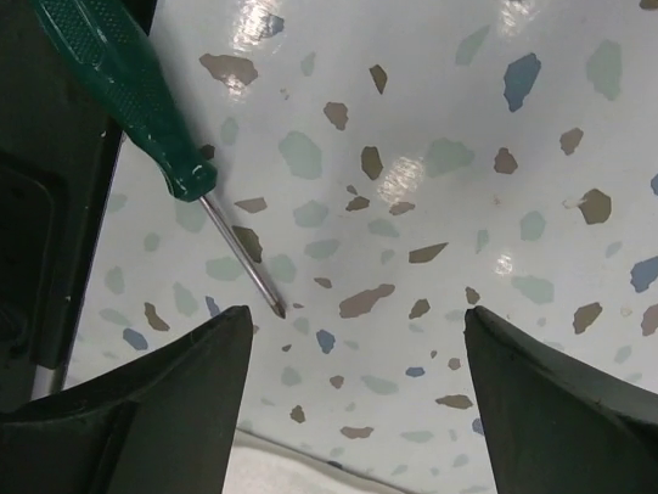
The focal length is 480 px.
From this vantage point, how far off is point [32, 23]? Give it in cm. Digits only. 17.7
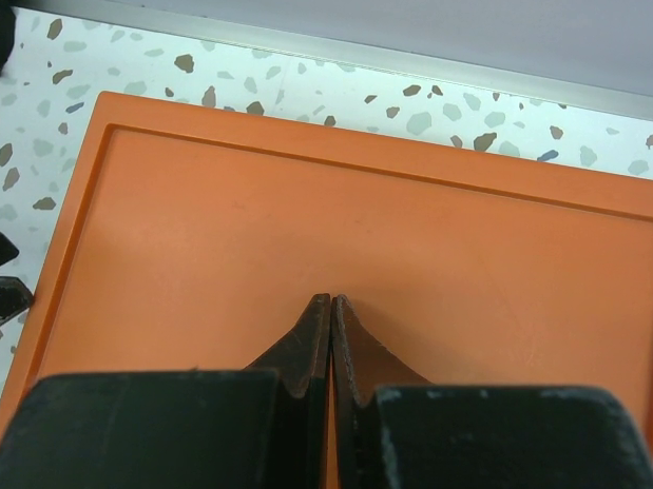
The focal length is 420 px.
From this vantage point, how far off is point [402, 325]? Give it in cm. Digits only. 14.6
